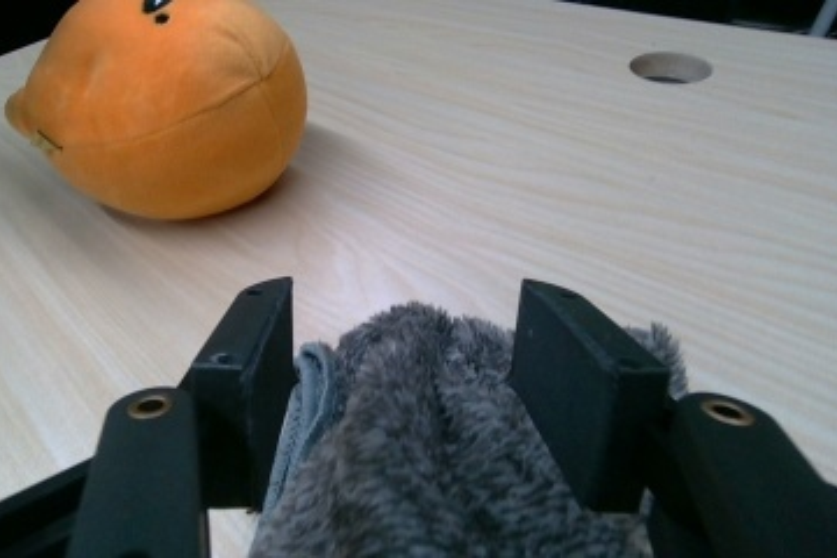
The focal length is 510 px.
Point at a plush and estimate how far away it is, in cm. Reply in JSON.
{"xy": [159, 105], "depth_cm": 21.5}
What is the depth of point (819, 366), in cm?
17.5
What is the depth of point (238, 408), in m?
0.071
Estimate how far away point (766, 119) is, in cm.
28.1
